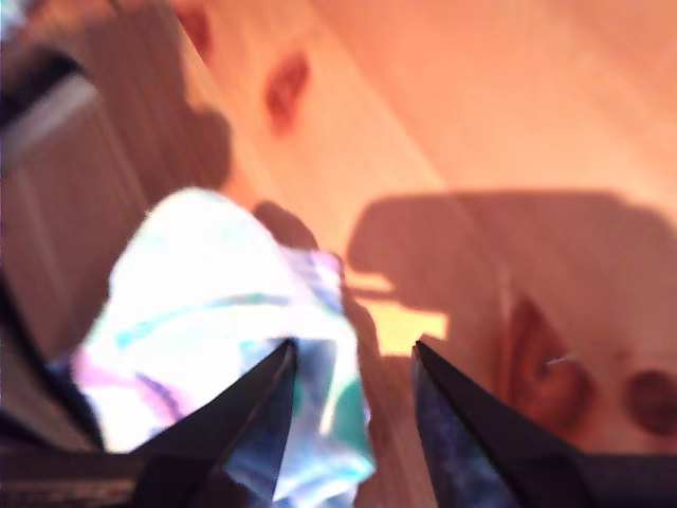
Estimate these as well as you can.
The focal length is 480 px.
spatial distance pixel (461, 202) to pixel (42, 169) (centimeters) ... 18
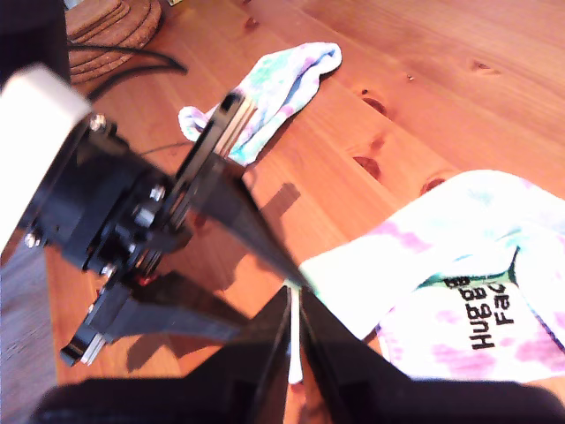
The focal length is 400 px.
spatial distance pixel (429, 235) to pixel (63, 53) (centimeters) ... 20
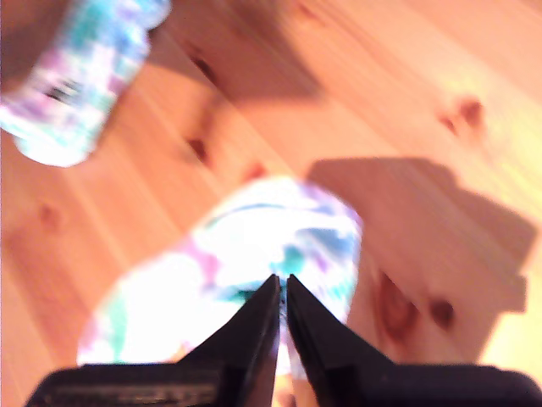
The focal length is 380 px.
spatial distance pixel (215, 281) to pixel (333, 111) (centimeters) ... 14
